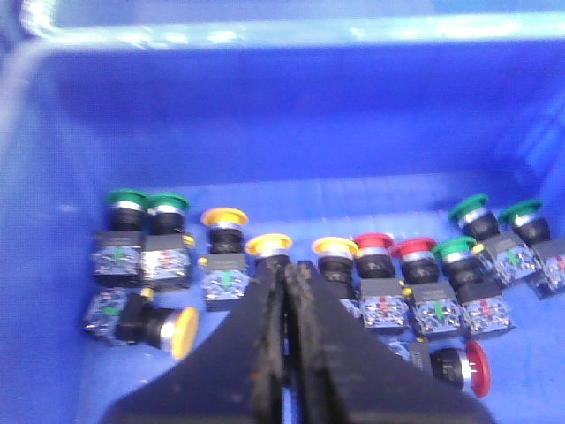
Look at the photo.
[request] At which pixel can you see any push-button switches, and how far away, in inches? It may not be in the frame, in which case answer "null".
[reply] (220, 256), 13.7 in
[request] Point to a blue crate. It may not be in the frame, in which case answer "null".
[reply] (264, 124)
[request] Tell me the distance from the viewpoint to the spot at pixel (491, 46). (Unit: inches)
[reply] 12.4 in
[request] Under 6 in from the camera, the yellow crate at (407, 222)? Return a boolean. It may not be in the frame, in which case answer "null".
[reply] null
